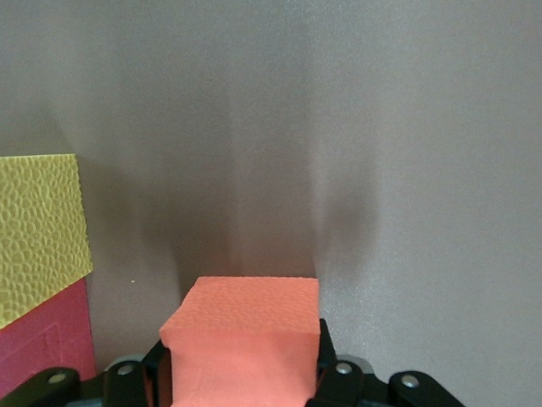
Camera-to-small orange foam cube seen at <240, 344> range? [cm] Tell me briefly.
Roughly 12.4 centimetres from the viewpoint.
How far back from the lens is the pink foam cube seen at <30, 350>? [cm] Tell me briefly.
14.5 centimetres from the camera.
Given the surface at <78, 222> and the yellow foam cube seen at <27, 234>, return the one closer to the camera. Tell me briefly.
The yellow foam cube seen at <27, 234> is nearer.
Please give distance of the small orange foam cube seen at <240, 344> from the surface at <78, 222>. [cm] Tell me briefly.
10.3 centimetres or so.
depth from camera for the surface at <176, 239>
[cm] Tell me briefly.
The camera is 17.6 centimetres from the surface at <176, 239>.
